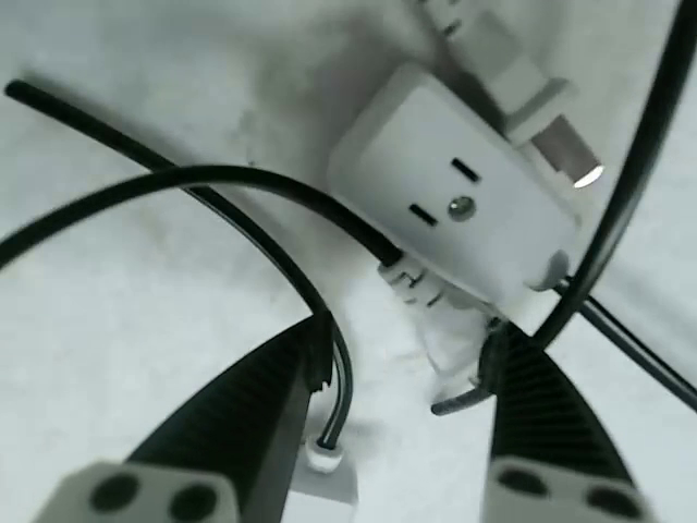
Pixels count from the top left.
Next: depth of the spot at x=47, y=303 minus depth of the spot at x=107, y=33.
-> 2.6 centimetres
Next: depth of the spot at x=61, y=359 minus depth of the spot at x=184, y=125.
(A) 1.4 centimetres
(B) 2.5 centimetres
-> B
Next: depth of the spot at x=164, y=347 minus depth of the spot at x=501, y=265.
(A) 11.2 centimetres
(B) 2.5 centimetres
(C) 5.3 centimetres
-> B
how far is the spot at x=107, y=33 from the spot at x=47, y=303 in real life
(A) 7.0 centimetres
(B) 12.8 centimetres
(C) 3.9 centimetres
-> A
Find the distance between the spot at x=512, y=230 and the camera.
(A) 11.1 centimetres
(B) 16.5 centimetres
-> A
Checking: how far is the spot at x=184, y=125 from the spot at x=61, y=359?
(A) 2.4 centimetres
(B) 5.2 centimetres
(C) 7.6 centimetres
(D) 3.5 centimetres
-> C
